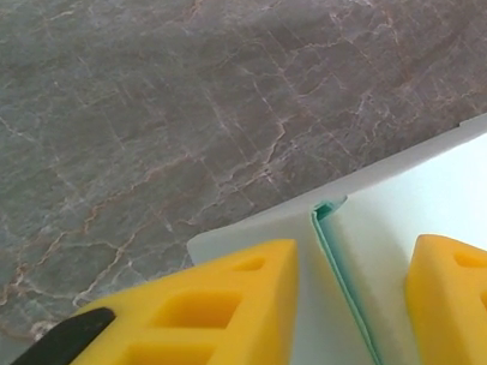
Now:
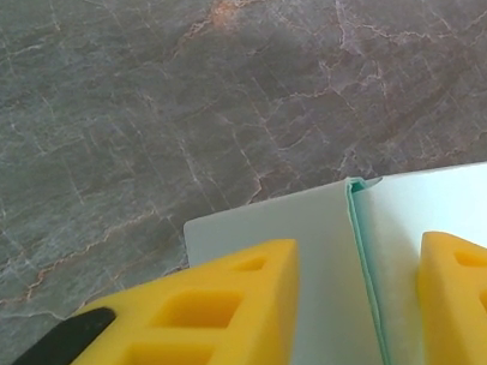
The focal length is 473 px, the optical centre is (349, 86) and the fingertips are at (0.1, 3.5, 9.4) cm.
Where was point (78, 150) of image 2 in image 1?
[115, 102]
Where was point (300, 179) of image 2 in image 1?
[321, 123]
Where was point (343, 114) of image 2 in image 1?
[358, 62]
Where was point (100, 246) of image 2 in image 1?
[143, 186]
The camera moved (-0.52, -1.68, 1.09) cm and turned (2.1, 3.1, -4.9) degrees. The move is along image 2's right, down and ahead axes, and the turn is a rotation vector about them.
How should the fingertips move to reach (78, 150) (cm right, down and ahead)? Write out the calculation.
Match in image 1: (115, 102)
Lens distortion: small
Without the rotation = (115, 102) rotated by (-2.1, -3.1, 4.9) degrees = (81, 98)
Parallax in y = 98 − 150 = -52 px
Pixels from centre = 98 − 86 = 12 px
Depth = (focal length × move down − pixels from centre × move ahead) / parallax = (473 × (-1.68) − 12 × 1.09) / (-52) = (-794.64 − 13.08) / (-52) = -807.72 / (-52) = 15.5 cm
Right of the camera = (x − centre x) × depth / focal length = (78 − 349) × 15.5 / 473 = -8.9 cm
Down from the camera = (y − centre y) × depth / focal length = (150 − 86) × 15.5 / 473 = 2.1 cm
From the fingertips = (right, down, depth) − fingertips = (-8.9, 2.1, 15.5) − (0.1, 3.5, 9.4) = (-9.0, -1.4, 6.1) cm
Between the fingers? no
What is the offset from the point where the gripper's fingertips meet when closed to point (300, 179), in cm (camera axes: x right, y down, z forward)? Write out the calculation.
Match in image 1: (321, 123)
Lens distortion: small
Without the rotation = (321, 123) rotated by (-2.1, -3.1, 4.9) degrees = (291, 137)
Parallax in y = 137 − 179 = -42 px
Pixels from centre = 137 − 86 = 51 px
Depth = (focal length × move down − pixels from centre × move ahead) / parallax = (473 × (-1.68) − 51 × 1.09) / (-42) = (-794.64 − 55.59) / (-42) = -850.23 / (-42) = 20.2 cm
Right of the camera = (x − centre x) × depth / focal length = (300 − 349) × 20.2 / 473 = -2.1 cm
Down from the camera = (y − centre y) × depth / focal length = (179 − 86) × 20.2 / 473 = 4.0 cm
From the fingertips = (right, down, depth) − fingertips = (-2.1, 4.0, 20.2) − (0.1, 3.5, 9.4) = (-2.2, 0.5, 10.8) cm
Between the fingers? no
